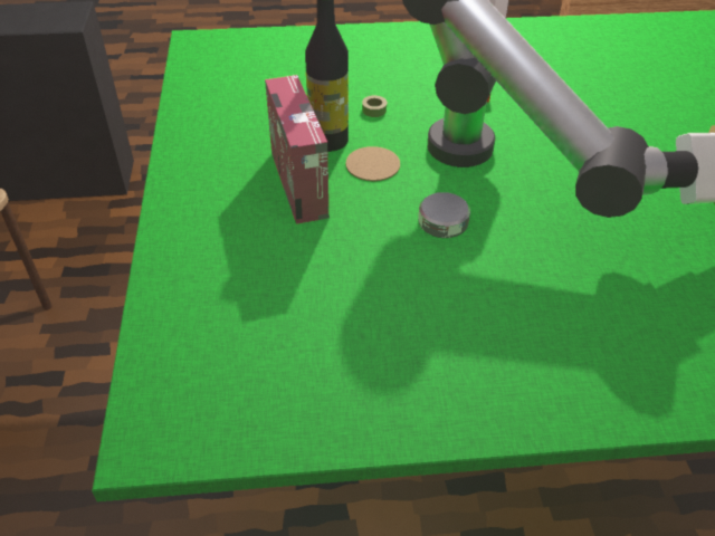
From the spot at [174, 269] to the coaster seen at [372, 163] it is 0.42 m.
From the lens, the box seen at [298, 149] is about 1.14 m away.
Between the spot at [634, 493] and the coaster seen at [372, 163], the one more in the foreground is the coaster seen at [372, 163].
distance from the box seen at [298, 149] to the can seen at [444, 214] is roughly 0.26 m
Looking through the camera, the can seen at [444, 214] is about 1.21 m away.
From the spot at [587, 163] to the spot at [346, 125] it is 0.47 m.
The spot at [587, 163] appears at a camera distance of 1.09 m.
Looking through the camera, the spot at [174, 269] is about 1.17 m away.
